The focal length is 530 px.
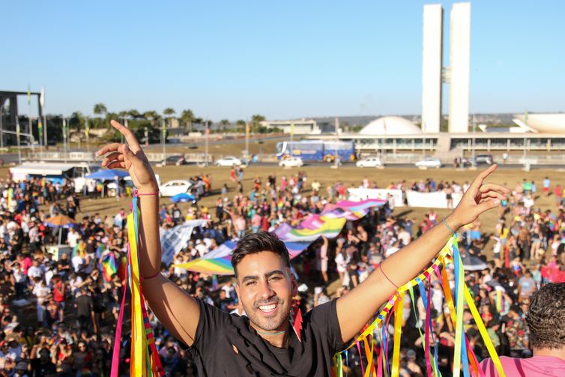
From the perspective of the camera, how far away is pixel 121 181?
3088 centimetres

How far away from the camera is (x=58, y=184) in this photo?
104 feet

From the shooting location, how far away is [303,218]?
16.4 metres

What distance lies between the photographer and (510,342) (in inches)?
305

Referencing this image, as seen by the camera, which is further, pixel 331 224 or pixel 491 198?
pixel 331 224

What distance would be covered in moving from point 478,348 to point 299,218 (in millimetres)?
10756

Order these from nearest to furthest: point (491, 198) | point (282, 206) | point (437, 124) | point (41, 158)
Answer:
point (491, 198) → point (282, 206) → point (41, 158) → point (437, 124)

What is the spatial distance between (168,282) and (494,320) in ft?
24.7

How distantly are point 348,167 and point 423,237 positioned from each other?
44850 mm

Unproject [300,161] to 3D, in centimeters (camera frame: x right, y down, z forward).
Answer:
(159, -244, 4822)

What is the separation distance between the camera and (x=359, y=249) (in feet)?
50.4

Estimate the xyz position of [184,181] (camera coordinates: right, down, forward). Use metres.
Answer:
(-5.59, -0.39, 30.47)

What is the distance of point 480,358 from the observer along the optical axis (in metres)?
7.41

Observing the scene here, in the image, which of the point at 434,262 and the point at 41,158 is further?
the point at 41,158

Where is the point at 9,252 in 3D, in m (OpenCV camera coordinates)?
(-7.67, 1.79, 14.97)

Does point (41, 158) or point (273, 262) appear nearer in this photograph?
point (273, 262)

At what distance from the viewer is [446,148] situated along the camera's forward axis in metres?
67.9

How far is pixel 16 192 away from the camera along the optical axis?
86.6 ft

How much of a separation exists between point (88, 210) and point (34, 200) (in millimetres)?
2594

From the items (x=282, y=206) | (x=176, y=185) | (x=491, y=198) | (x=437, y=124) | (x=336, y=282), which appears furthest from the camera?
(x=437, y=124)

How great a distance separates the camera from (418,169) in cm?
4284

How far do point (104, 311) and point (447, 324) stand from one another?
6.31 m

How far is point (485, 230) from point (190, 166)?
112 feet
